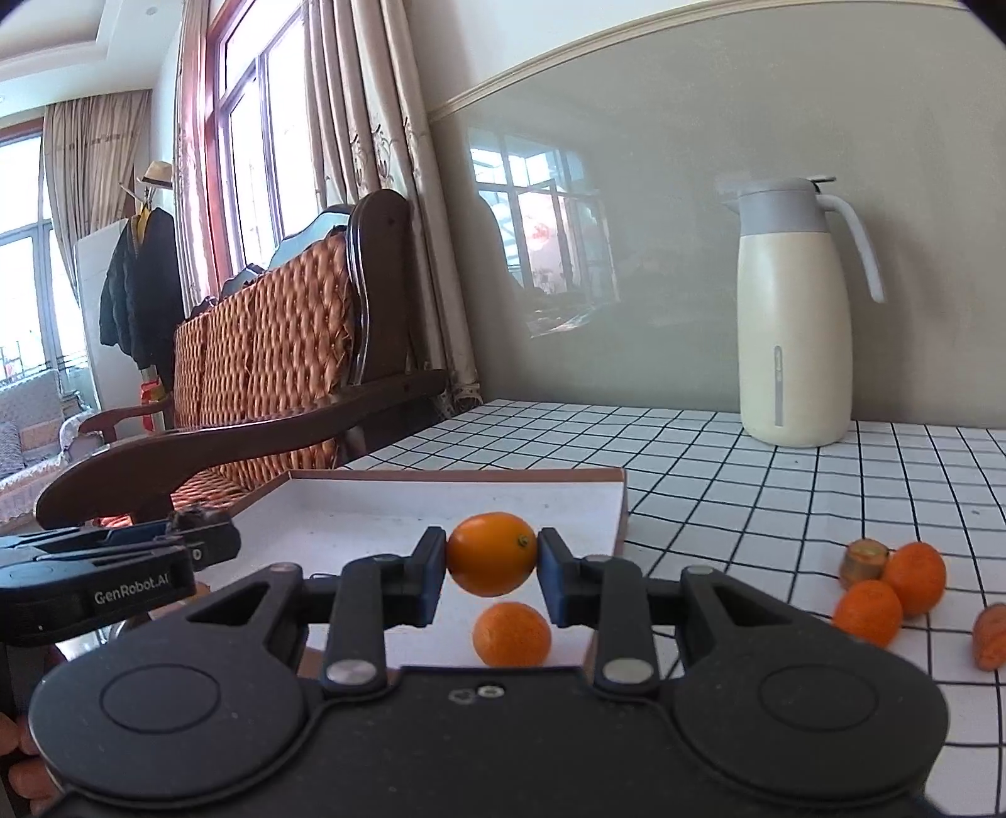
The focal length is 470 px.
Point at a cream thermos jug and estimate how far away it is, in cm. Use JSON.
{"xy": [794, 328], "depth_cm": 37.6}
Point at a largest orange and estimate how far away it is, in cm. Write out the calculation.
Position in the image: (490, 549)
Edge pixels: (491, 512), (491, 596)
Apparent span = 596 − 512 = 84 px
Physical span ≈ 2.4 cm
Distance from the camera = focal length × physical span ÷ apparent span = 470 × 2.4 ÷ 84 = 13.4 cm
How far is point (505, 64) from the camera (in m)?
0.628
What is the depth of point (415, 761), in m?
0.042
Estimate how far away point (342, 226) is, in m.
0.775
